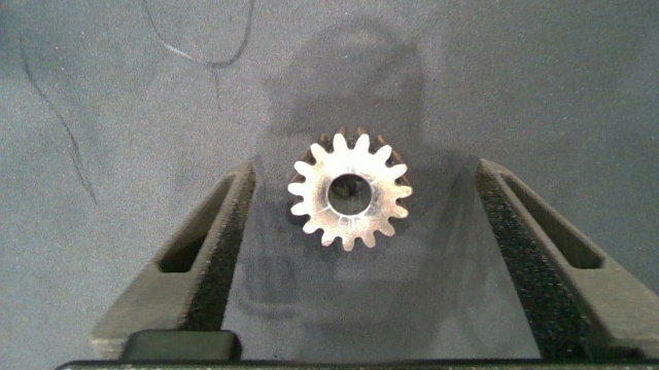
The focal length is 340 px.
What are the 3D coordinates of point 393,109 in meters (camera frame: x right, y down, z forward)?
(0.023, -0.029, 0.127)

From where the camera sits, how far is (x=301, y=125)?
0.131 meters

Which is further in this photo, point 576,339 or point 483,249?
point 483,249

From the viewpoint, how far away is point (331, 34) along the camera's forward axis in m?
0.121

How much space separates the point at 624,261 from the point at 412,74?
0.119 meters

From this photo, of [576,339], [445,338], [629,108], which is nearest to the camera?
[576,339]

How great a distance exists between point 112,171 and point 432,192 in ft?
0.440

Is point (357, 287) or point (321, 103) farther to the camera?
point (357, 287)

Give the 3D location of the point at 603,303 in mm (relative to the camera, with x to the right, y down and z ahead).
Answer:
(55, 24, 68)

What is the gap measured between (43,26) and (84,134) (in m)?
0.041

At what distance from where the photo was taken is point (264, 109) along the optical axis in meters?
0.130

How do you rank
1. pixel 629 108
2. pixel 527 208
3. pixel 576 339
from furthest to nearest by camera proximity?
pixel 629 108 > pixel 527 208 > pixel 576 339

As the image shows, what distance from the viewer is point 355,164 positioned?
108mm

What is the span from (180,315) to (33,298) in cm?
15.1

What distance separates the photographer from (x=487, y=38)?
0.389ft

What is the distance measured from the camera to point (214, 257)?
0.083 m

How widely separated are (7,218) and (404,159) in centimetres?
17.7

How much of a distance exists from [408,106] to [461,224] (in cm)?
5.4

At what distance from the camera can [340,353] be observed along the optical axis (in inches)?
6.31

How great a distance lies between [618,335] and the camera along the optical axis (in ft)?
0.204

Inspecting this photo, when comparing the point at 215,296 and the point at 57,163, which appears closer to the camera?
the point at 215,296

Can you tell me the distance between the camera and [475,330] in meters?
0.153

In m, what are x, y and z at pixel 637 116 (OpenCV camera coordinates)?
(0.112, -0.026, 0.123)
